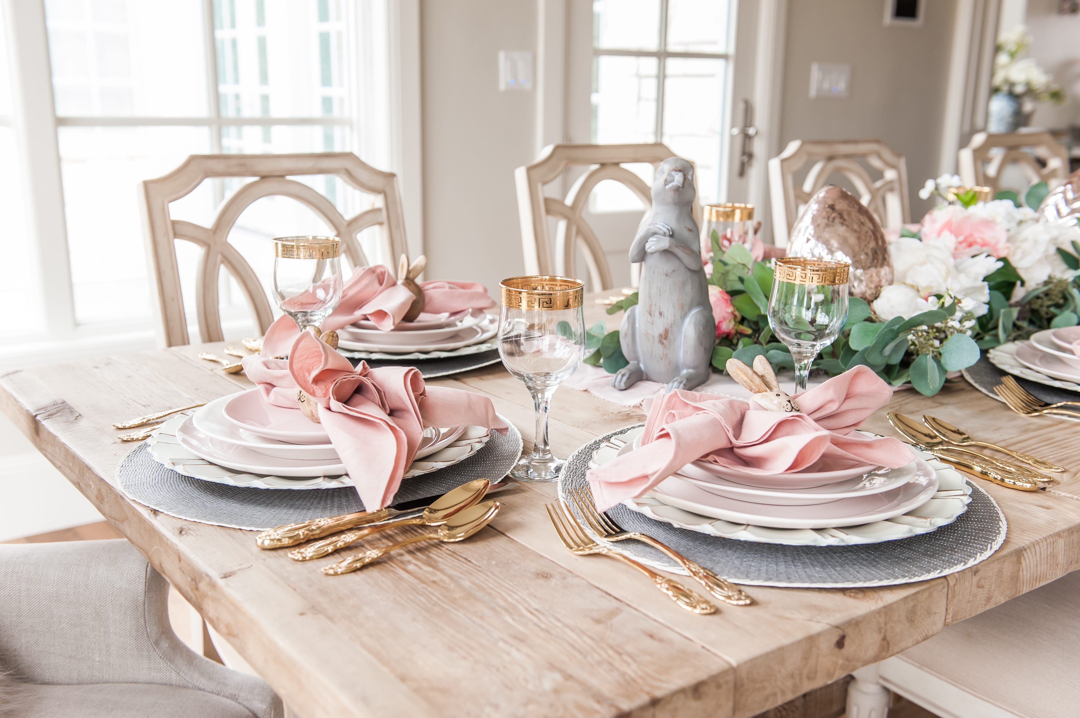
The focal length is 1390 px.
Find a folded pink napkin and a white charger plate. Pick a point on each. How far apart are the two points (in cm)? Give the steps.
Folded pink napkin: at (753, 436), depth ≈ 122.4 cm
White charger plate: at (247, 479), depth ≈ 127.5 cm
Gap across the image ≈ 45.9 cm
Depth gap = 127.5 - 122.4 = 5.1 cm
Distance = sqrt(gap across the image^2 + depth gap^2) = sqrt(45.9^2 + 5.1^2) = 46.2 cm
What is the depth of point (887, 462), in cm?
121.8
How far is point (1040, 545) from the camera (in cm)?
121.3
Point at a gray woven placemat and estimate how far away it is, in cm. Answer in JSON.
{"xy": [808, 560], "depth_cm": 114.9}
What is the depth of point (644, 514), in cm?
119.9
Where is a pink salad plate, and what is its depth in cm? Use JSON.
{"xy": [780, 479], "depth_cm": 121.0}
